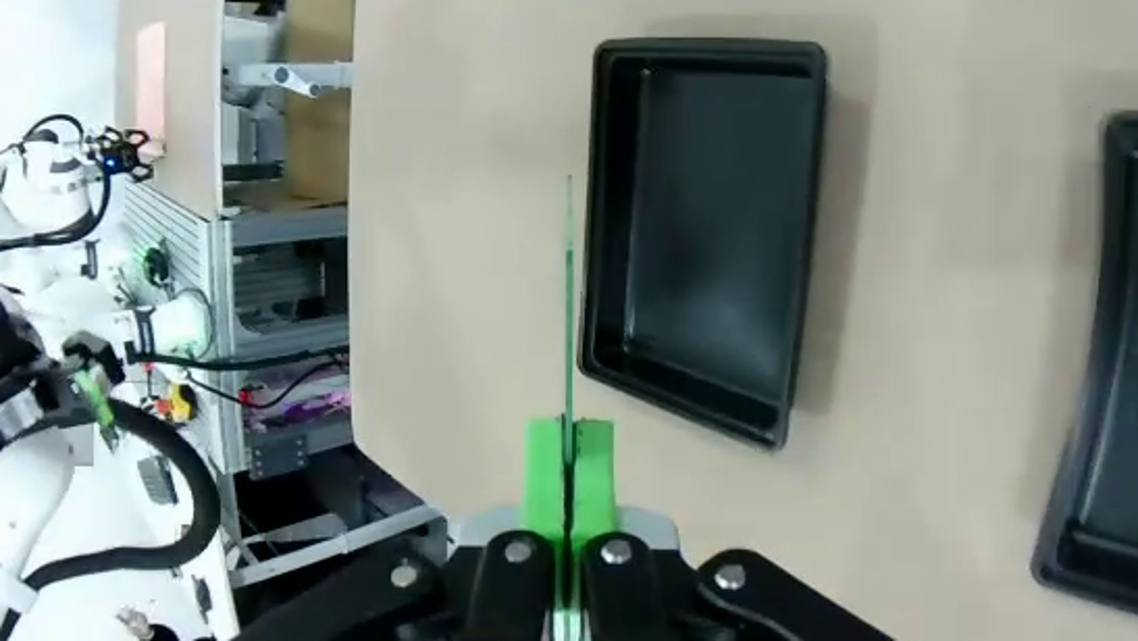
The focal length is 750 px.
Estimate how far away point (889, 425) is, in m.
0.325
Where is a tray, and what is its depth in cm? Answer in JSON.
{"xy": [708, 125], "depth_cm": 37.9}
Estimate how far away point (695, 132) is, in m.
0.385
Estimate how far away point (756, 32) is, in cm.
35.5
